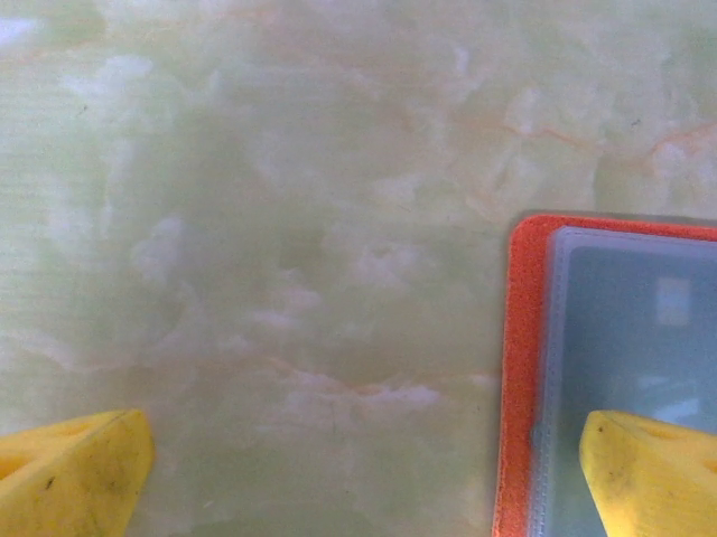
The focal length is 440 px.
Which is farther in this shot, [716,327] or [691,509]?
[716,327]

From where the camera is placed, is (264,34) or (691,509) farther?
(264,34)

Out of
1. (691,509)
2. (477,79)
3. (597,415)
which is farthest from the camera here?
(477,79)

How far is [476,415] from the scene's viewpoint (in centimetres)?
10.3

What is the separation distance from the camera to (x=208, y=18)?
0.102 metres

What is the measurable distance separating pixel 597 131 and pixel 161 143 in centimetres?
10.6

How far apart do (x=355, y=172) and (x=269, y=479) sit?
0.237ft

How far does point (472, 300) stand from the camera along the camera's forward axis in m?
0.105

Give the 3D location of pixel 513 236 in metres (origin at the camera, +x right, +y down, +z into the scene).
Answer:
(0.037, -0.008, 0.106)

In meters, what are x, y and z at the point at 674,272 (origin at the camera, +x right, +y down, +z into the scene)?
(0.076, 0.001, 0.104)

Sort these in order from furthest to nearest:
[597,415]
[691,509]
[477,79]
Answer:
[477,79], [597,415], [691,509]

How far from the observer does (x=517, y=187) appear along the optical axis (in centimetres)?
10.7

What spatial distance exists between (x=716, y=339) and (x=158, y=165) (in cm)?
13.7

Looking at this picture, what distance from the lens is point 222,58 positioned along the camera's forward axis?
0.333 feet

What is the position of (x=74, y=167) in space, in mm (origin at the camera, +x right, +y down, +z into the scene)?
(-63, -22, 97)

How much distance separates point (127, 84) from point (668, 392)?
14.4 cm

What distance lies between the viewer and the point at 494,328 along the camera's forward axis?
0.343ft

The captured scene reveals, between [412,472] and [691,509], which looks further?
[412,472]

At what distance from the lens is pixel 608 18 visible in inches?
4.45

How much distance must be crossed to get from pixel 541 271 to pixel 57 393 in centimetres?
11.2

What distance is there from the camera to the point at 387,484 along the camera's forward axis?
0.100 m

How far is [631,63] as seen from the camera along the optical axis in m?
0.113

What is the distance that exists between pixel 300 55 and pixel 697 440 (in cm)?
11.1
